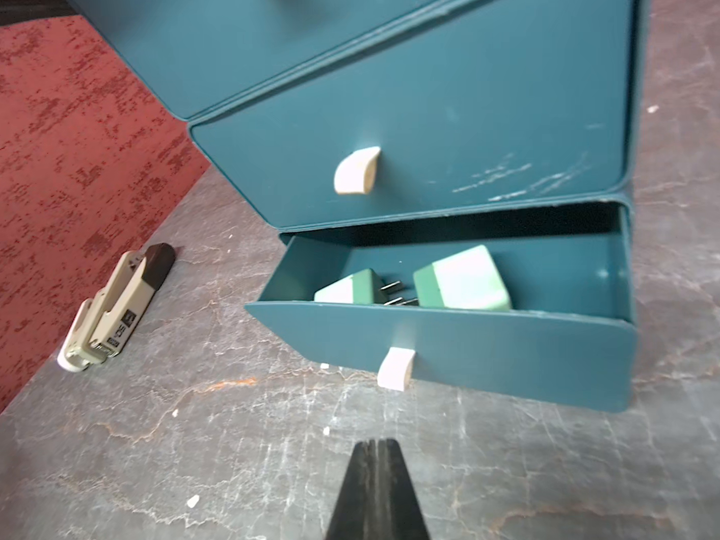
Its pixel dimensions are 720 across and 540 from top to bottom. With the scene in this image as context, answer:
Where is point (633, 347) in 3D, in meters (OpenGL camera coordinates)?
(0.088, -0.023, -0.107)

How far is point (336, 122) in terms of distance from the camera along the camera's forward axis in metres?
0.14

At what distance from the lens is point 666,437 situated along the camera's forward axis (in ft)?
0.44

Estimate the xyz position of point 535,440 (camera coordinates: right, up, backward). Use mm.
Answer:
(81, -73, -155)

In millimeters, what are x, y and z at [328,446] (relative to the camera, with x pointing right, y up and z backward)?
(-18, -97, -205)

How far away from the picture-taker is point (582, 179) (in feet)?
0.39

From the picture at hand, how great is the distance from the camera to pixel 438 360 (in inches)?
6.59

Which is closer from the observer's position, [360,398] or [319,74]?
[319,74]

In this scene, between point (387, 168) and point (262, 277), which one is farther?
point (262, 277)

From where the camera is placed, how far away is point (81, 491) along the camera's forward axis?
11.30 inches

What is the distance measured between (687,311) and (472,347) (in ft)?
0.35

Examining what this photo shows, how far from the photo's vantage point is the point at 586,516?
133 millimetres

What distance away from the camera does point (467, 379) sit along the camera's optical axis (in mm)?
172

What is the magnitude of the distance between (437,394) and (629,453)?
0.282ft

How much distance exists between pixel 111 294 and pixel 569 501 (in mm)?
489

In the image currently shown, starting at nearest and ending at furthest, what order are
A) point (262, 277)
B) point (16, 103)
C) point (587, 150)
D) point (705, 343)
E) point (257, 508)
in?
point (587, 150) < point (705, 343) < point (257, 508) < point (262, 277) < point (16, 103)

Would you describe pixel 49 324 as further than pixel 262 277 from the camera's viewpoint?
Yes

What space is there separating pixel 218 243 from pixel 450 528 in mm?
389

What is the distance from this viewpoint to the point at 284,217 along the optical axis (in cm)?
20.8

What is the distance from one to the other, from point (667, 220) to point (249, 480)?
283 mm

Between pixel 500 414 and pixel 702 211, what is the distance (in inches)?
5.92

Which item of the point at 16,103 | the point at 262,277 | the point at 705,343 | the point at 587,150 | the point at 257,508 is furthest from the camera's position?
the point at 16,103

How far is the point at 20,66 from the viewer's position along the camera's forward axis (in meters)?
0.51
